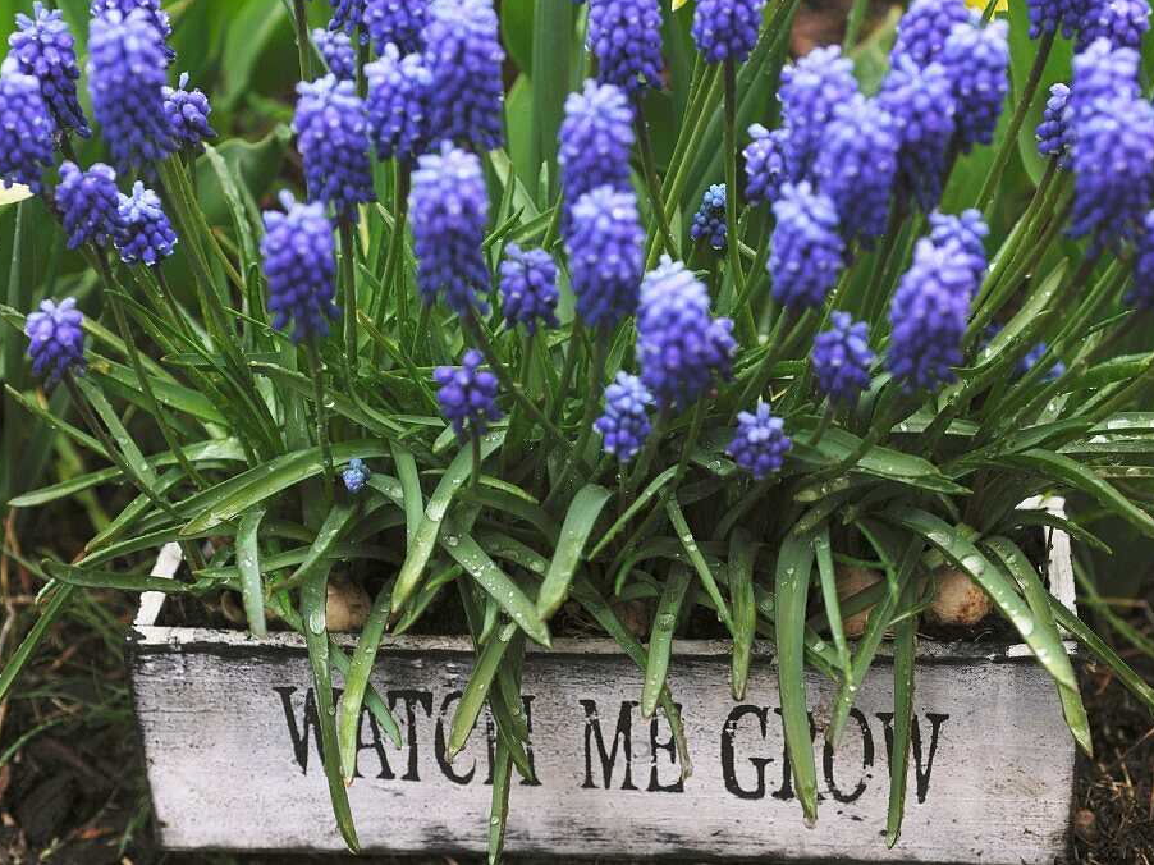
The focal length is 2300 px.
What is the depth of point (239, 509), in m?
0.782
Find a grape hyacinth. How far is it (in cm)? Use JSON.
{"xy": [465, 64], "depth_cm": 67.1}
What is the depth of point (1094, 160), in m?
0.656
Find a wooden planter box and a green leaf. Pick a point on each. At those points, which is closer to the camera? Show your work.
Wooden planter box: at (604, 755), depth: about 84.3 cm
Green leaf: at (571, 547), depth: about 75.1 cm
Depths: 75.1 < 84.3
Answer: green leaf
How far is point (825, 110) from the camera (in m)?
0.680
